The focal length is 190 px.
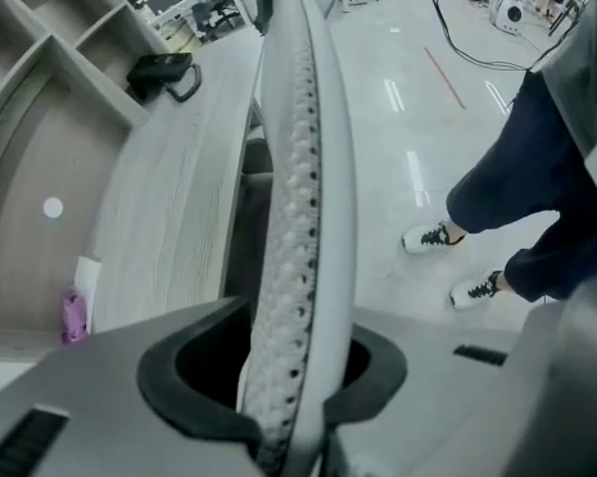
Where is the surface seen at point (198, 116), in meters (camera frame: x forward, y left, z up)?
(0.317, 0.206, 0.255)

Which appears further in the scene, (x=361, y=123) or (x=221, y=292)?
(x=361, y=123)

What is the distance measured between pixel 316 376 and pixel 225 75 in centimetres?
53.4

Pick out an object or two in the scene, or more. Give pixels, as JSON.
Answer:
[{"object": "backrest", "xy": [289, 199]}]

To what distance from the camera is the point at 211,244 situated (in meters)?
0.251

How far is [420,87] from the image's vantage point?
95.6cm

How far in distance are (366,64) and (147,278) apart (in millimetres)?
1747

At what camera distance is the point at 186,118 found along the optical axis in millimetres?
324

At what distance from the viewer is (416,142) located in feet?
3.003

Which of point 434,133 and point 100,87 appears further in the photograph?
point 434,133

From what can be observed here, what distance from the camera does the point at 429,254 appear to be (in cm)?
83.1

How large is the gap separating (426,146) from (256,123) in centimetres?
95.0

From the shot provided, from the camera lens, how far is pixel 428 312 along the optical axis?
0.788m

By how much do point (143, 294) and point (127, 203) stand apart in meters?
0.211

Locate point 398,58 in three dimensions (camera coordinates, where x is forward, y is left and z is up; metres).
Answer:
(1.028, -0.827, 1.296)

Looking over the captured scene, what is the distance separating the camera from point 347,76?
1.086m

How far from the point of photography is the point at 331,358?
58mm
